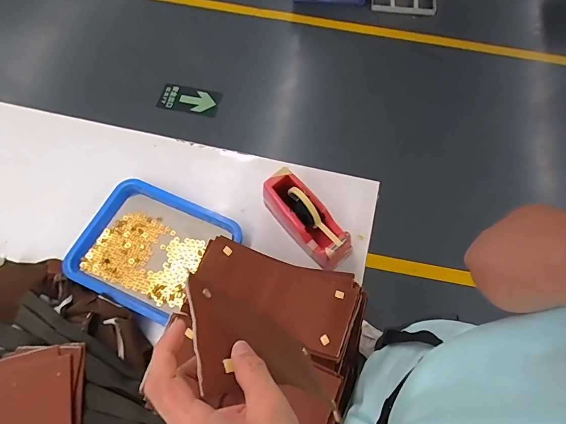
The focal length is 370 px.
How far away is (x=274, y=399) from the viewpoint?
258 mm

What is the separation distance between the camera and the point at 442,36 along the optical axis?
1780mm

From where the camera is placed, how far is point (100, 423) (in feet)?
1.997

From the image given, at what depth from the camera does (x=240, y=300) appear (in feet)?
1.904

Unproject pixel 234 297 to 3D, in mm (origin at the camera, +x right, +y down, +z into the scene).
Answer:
(-75, 134, 581)

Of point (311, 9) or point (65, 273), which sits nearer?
point (65, 273)

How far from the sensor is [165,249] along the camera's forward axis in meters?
0.730

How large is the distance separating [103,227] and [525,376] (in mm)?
728

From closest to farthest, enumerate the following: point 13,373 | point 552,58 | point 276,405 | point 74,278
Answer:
point 276,405 → point 13,373 → point 74,278 → point 552,58

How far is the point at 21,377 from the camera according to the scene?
613 mm

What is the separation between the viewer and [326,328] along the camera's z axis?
555mm

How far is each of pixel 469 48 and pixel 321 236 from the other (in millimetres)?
1618

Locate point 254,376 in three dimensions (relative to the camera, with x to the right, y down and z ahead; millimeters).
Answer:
(-20, 119, 268)

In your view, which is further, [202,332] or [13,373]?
[13,373]

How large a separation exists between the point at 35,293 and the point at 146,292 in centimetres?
19.1

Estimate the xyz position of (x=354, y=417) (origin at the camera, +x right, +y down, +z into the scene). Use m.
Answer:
(0.099, 0.283, 0.498)

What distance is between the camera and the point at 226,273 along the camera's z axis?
59.6 centimetres

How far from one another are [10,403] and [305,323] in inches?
18.57

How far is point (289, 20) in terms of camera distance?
6.103ft

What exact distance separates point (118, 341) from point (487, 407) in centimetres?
58.6

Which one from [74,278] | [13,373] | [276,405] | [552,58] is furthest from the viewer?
[552,58]

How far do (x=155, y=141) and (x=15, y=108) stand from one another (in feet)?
1.022

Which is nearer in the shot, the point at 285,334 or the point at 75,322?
the point at 285,334
